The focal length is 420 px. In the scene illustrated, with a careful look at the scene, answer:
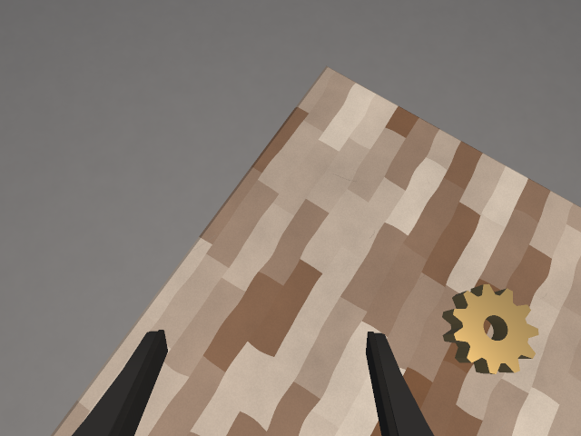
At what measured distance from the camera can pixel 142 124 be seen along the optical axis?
1.313m

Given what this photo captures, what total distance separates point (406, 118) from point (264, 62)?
4.076 ft

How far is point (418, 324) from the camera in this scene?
0.766 ft

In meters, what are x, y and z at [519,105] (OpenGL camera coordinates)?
(0.784, 0.383, -1.420)

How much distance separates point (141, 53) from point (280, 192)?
53.54 inches

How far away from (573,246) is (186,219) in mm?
1079

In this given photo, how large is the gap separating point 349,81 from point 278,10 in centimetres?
137.7

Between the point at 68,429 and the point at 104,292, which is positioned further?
the point at 104,292

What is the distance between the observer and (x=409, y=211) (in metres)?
0.256

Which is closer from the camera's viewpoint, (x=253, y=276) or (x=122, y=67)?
(x=253, y=276)

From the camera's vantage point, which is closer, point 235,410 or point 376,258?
point 235,410

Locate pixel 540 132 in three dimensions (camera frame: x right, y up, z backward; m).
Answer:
(0.837, 0.287, -1.391)

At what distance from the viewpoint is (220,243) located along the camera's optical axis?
24.2cm

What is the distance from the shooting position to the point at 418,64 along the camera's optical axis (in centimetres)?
145.1

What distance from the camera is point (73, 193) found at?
48.25 inches

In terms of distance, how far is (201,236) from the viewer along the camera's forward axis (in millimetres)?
243

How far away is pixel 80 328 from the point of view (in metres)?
1.106
